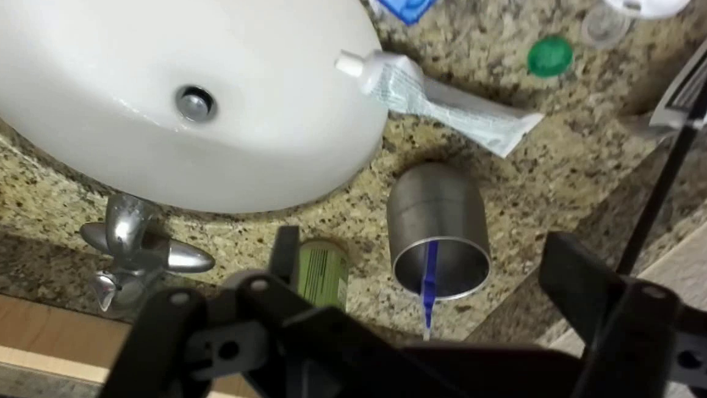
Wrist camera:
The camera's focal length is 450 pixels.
- On a mirror-reversed display of this view, which side of the faucet would the white tube show up on, left or right?
[A] right
[B] left
- B
- If a printed copy of the photo were rotated by 180 degrees twice, where would the white tube be, left or right?
[A] right
[B] left
- A
- Suppose the frame were flipped horizontally; would the faucet then be leftward of the metal cup?
[A] no
[B] yes
- A
